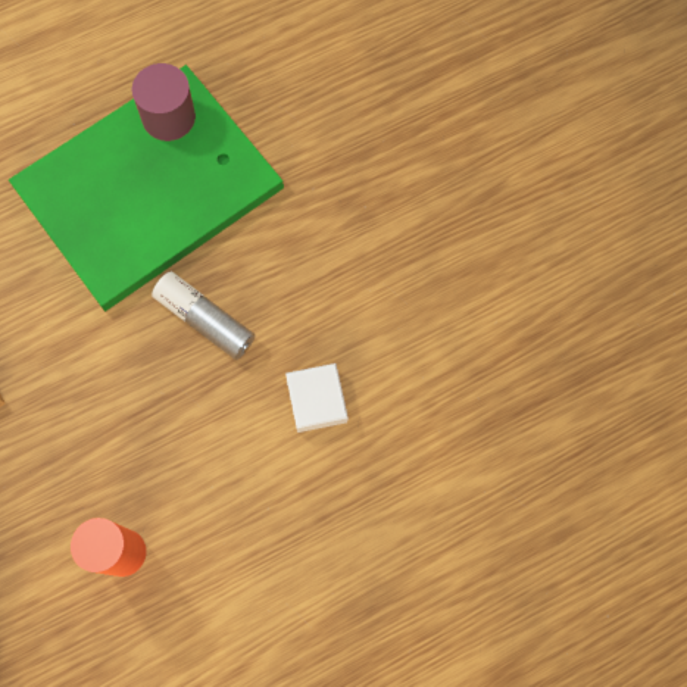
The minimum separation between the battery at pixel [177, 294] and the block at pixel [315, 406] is 0.031 m.
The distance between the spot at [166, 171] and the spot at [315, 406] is 0.192 m.
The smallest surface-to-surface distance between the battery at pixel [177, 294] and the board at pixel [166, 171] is 0.009 m.
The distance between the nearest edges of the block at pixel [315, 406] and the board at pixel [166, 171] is 0.109 m.
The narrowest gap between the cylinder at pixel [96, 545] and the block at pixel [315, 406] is 0.116 m.
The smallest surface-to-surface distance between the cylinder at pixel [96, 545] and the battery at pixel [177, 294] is 0.123 m.
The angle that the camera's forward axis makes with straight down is 16 deg.
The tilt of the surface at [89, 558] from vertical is 90 deg.
